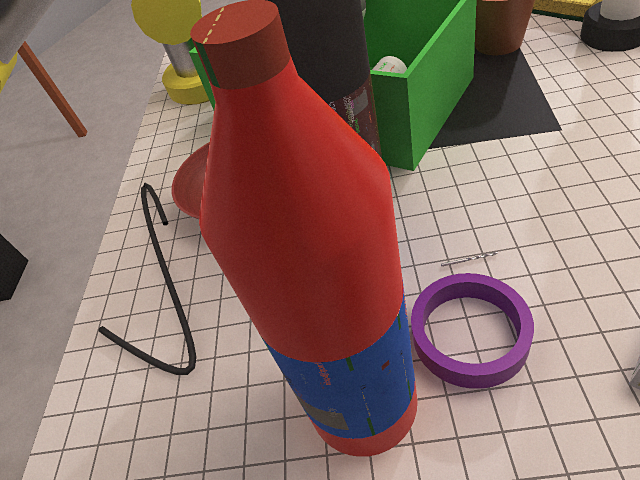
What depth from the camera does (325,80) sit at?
38.1cm

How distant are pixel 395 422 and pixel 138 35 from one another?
302.5 cm

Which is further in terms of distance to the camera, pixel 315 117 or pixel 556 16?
pixel 556 16

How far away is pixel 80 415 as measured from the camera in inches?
16.79

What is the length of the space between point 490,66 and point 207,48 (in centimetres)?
60.2

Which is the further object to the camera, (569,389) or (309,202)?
(569,389)

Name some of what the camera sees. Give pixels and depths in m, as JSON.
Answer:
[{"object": "bottle", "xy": [305, 234], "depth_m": 0.178}]

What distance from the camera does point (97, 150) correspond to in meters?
2.033

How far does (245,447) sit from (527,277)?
284 mm

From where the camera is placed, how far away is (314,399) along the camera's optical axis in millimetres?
284

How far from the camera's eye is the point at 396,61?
62.3 cm

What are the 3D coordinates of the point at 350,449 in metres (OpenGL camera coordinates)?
(0.022, -0.153, -0.345)

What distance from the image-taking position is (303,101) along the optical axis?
0.169m

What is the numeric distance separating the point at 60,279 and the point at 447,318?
58.64 inches

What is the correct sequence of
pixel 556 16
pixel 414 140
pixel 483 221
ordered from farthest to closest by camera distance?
pixel 556 16 > pixel 414 140 > pixel 483 221

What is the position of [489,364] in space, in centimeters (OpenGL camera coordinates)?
(12.8, -9.4, -35.6)

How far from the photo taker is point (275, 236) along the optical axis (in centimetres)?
17.9

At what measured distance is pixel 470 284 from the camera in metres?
0.409
